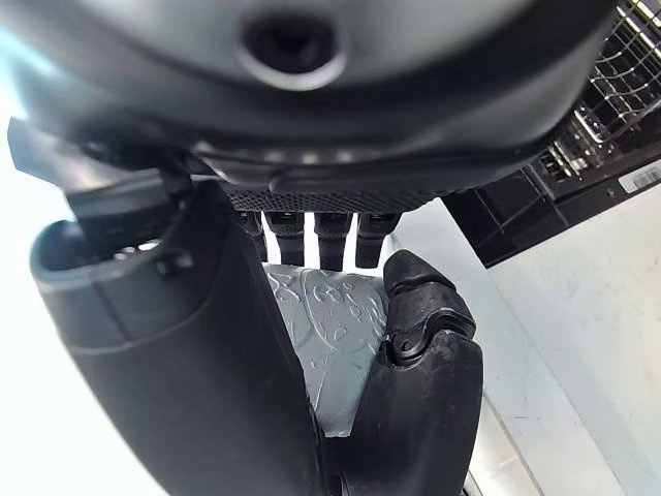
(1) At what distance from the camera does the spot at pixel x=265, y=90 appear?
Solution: 4.5 cm
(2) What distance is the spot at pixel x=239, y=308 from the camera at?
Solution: 6.1 cm
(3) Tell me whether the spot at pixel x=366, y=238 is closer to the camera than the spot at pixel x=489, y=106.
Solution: Nope
